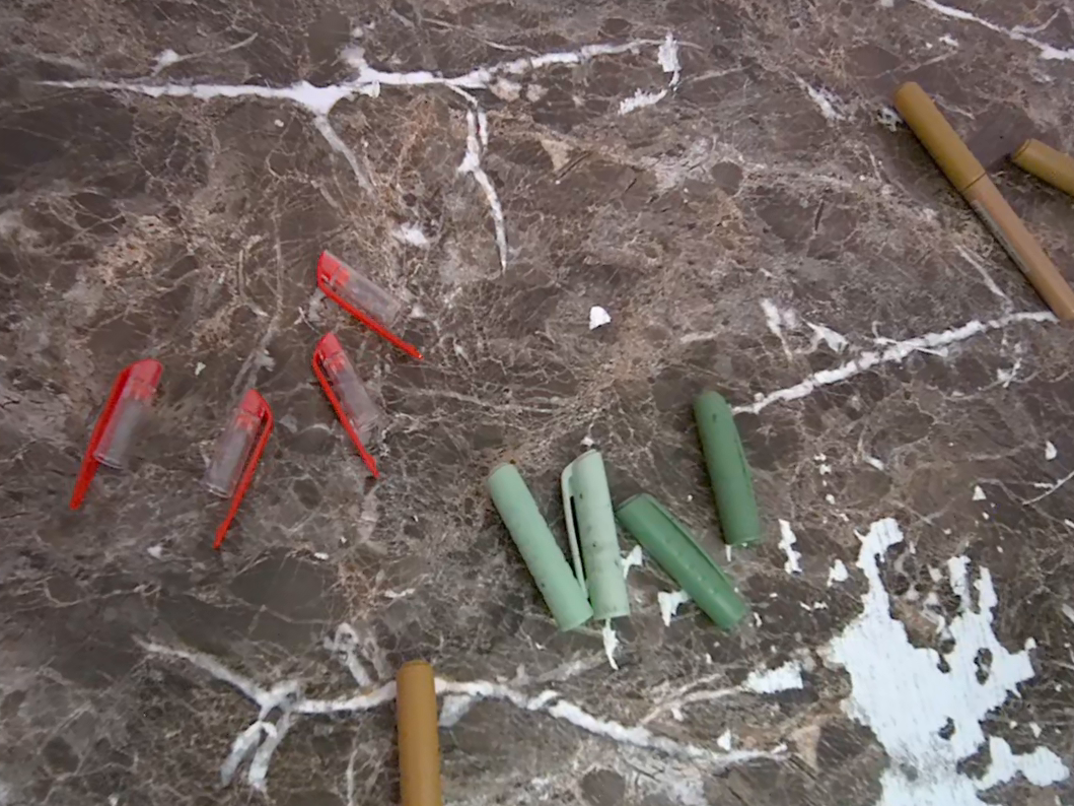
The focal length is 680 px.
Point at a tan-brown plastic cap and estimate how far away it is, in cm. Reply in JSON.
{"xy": [926, 122], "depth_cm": 34.5}
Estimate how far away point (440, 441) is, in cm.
25.6
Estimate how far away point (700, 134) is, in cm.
32.2
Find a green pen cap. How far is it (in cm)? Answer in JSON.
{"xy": [649, 524], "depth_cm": 25.5}
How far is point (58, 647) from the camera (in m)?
0.211
